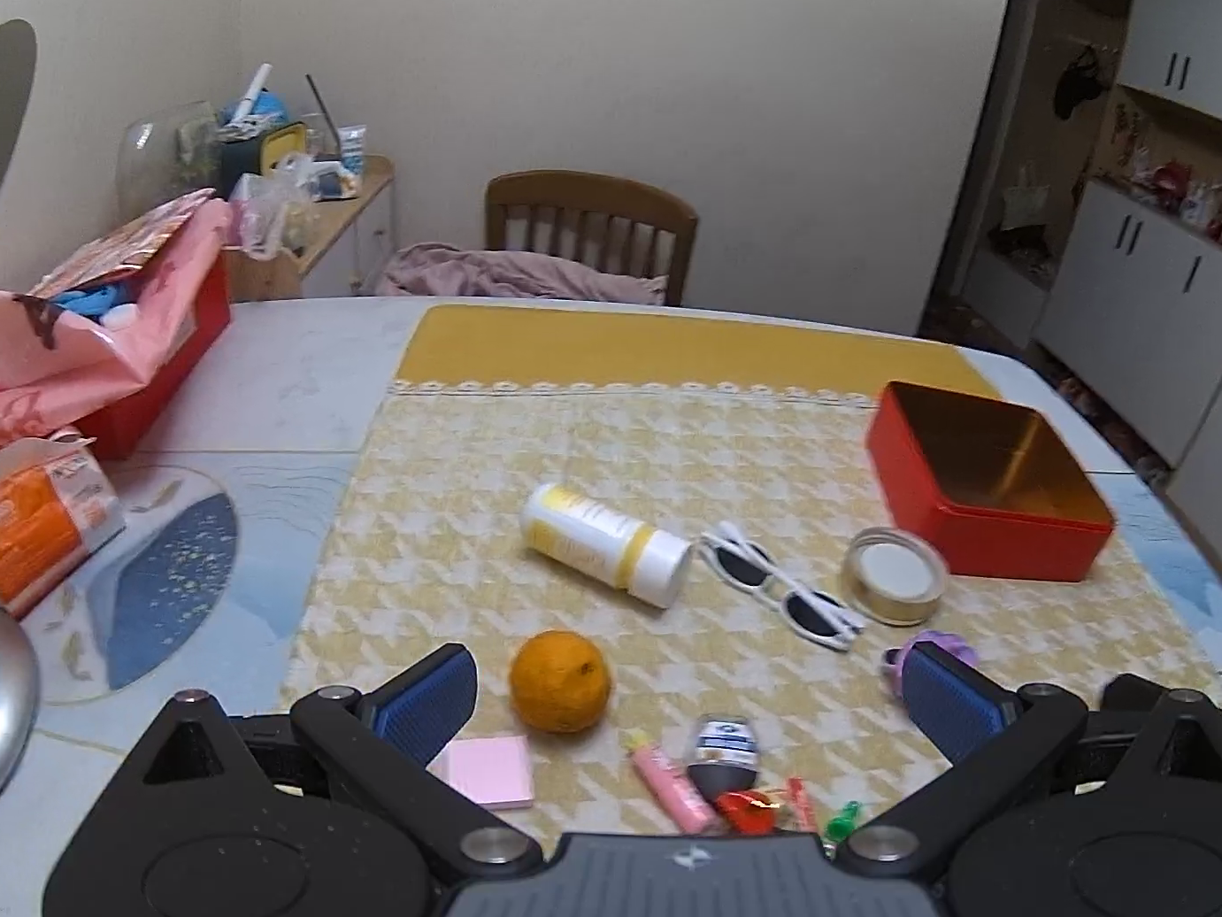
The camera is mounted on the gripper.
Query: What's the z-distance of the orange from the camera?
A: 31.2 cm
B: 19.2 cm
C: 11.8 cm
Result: A
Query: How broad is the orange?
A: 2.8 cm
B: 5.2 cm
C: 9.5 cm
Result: B
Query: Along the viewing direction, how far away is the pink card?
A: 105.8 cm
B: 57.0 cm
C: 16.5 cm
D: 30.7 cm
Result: D
